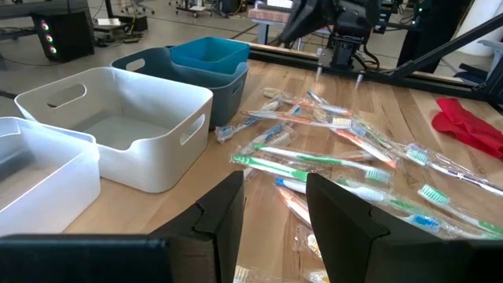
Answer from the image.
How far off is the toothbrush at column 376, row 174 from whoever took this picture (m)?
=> 0.344 m
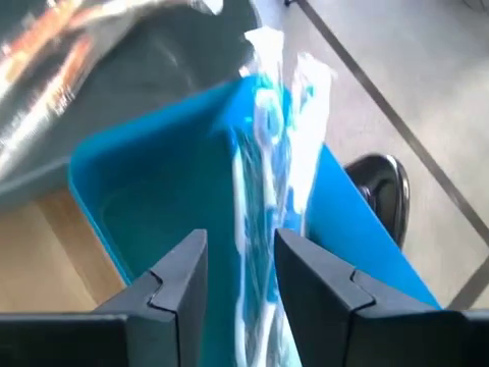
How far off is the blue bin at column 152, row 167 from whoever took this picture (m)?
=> 0.209 m
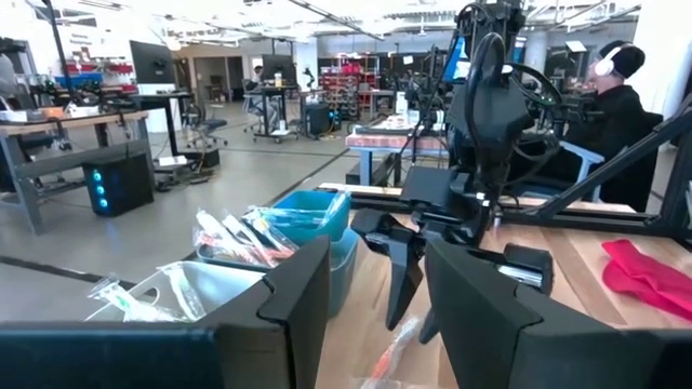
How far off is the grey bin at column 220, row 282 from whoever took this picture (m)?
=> 0.423 m
